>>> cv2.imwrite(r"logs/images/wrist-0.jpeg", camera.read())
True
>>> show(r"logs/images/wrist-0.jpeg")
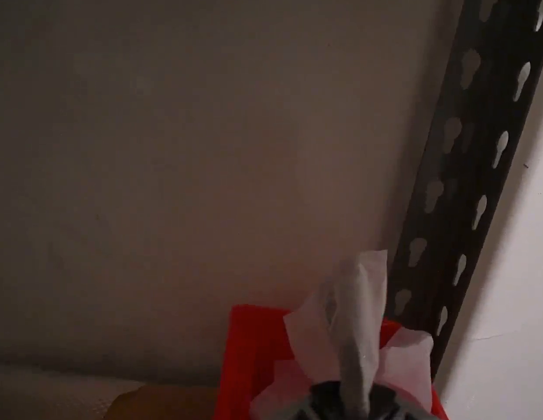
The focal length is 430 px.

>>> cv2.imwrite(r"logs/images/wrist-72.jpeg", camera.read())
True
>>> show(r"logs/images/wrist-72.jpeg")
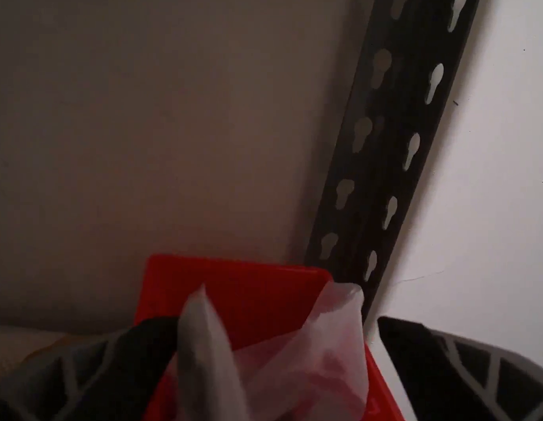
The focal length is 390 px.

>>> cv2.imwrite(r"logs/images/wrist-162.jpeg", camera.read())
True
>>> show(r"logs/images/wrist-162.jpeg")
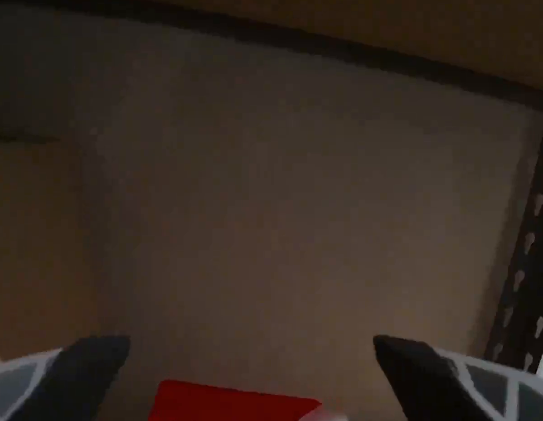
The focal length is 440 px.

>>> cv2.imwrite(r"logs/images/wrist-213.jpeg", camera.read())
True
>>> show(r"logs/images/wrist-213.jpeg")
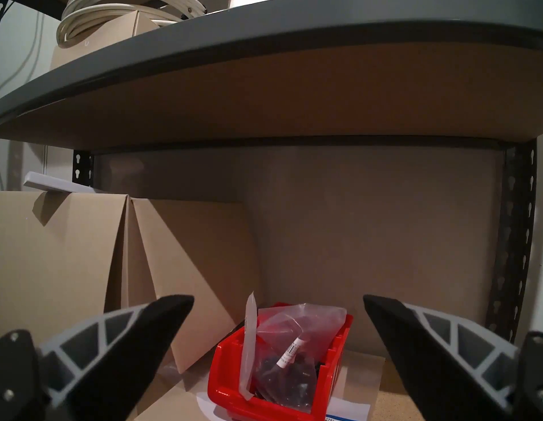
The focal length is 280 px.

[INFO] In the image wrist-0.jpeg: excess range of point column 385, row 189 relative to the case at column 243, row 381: 80 millimetres
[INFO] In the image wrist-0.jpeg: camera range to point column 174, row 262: 276 millimetres
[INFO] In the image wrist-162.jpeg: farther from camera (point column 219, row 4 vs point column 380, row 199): point column 380, row 199
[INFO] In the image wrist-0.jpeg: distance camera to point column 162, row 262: 276 millimetres
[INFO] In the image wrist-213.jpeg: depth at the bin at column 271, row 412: 202 millimetres
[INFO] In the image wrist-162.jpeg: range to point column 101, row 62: 350 millimetres
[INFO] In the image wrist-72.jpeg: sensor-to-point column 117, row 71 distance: 197 millimetres
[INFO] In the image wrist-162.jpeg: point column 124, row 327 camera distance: 399 millimetres
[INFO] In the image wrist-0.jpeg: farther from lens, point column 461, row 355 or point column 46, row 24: point column 461, row 355
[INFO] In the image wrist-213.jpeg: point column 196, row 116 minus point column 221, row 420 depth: 120 millimetres
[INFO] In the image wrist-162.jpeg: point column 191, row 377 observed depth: 414 millimetres
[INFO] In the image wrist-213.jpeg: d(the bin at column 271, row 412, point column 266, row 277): 322 millimetres
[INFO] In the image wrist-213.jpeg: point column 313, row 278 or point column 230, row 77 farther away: point column 313, row 278
